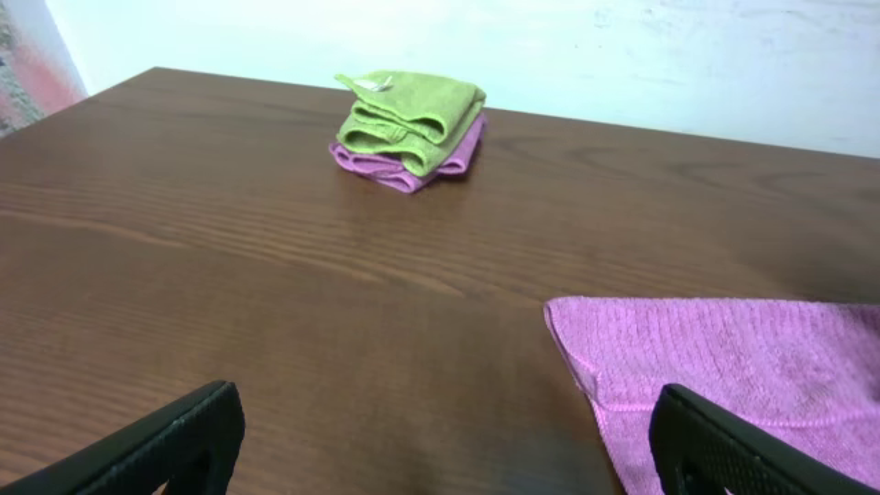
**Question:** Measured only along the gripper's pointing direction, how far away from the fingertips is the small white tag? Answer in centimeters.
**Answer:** 40.4 cm.

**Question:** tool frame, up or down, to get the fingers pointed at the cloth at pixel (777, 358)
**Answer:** Down.

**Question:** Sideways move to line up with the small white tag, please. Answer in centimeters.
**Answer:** Left by 7.9 cm.

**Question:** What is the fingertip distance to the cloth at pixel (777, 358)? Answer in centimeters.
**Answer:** 30.9 cm.

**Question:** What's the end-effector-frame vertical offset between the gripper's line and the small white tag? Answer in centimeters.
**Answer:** Up by 2.4 cm.

